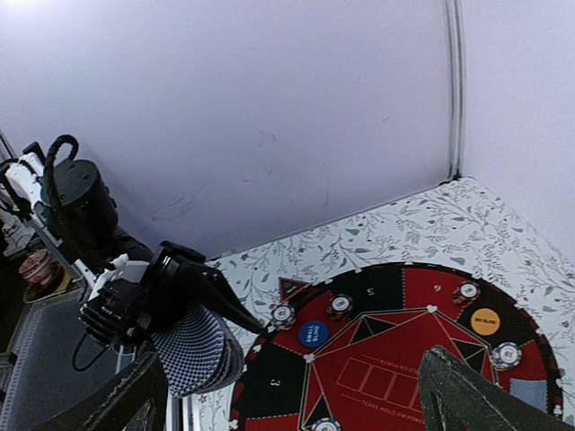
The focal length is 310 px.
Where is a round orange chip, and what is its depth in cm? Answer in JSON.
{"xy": [485, 321], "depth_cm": 38.4}
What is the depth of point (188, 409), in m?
0.390
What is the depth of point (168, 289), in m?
0.220
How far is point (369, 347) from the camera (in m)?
0.417
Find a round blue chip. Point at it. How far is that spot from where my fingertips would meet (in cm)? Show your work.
Where the fingertips would meet: at (293, 370), depth ≈ 9.3 cm
Round blue chip: at (314, 334), depth ≈ 45.4 cm
Forward = object depth − fingertip depth = 45.4 − 9.3 = 36.1 cm
Right of the fingertips ≈ 3.9 cm
Down from the fingertips ≈ 13.6 cm
Total distance = √(forward² + right² + down²) = √(36.1² + 3.9² + 13.6²) = 38.8 cm
